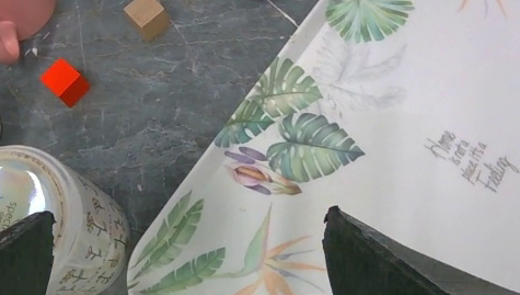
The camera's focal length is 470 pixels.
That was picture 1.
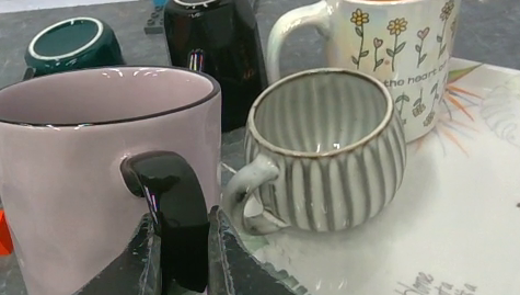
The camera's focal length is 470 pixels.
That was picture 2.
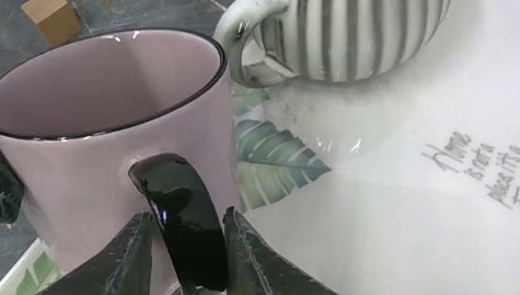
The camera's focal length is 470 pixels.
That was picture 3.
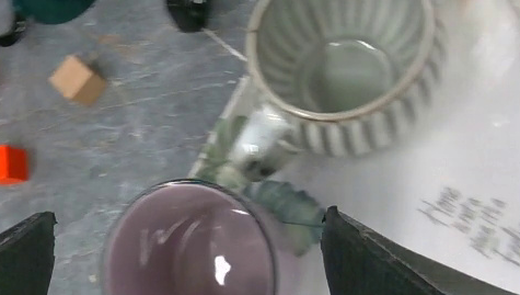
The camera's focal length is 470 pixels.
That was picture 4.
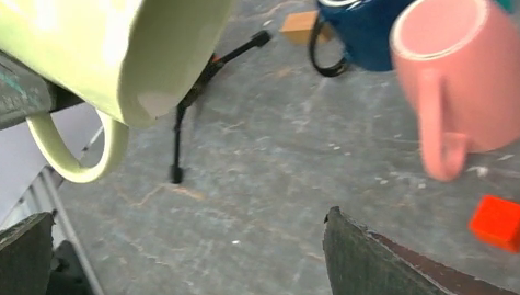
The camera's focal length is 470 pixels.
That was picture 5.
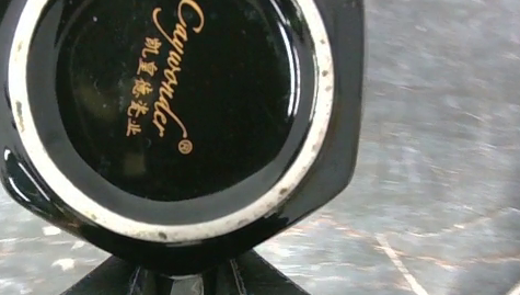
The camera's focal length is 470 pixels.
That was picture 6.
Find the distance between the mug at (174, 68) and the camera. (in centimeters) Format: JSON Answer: {"value_cm": 7.9}
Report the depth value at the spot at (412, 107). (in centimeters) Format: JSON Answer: {"value_cm": 26.0}
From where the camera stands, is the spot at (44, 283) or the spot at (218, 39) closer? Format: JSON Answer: {"value": "spot at (218, 39)"}
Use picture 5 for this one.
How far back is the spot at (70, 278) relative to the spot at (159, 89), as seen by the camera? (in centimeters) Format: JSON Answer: {"value_cm": 35.1}
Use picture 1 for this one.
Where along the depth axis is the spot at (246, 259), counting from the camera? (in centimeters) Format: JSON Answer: {"value_cm": 34.4}
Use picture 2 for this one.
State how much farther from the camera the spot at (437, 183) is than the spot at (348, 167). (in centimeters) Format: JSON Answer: {"value_cm": 7.5}
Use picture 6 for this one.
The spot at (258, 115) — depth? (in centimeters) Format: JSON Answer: {"value_cm": 8.1}
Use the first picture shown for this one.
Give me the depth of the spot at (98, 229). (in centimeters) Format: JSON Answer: {"value_cm": 27.1}
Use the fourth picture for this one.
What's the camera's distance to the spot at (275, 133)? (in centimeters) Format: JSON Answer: {"value_cm": 23.9}
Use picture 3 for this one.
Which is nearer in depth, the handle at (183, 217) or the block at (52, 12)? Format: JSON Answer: {"value": "handle"}
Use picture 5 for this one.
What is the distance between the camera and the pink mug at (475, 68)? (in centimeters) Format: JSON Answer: {"value_cm": 31.3}
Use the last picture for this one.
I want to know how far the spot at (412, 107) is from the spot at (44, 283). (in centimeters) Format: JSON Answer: {"value_cm": 26.1}
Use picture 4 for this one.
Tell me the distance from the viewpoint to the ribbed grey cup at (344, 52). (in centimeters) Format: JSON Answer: {"value_cm": 30.7}
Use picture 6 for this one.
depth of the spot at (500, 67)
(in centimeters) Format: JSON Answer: {"value_cm": 25.1}
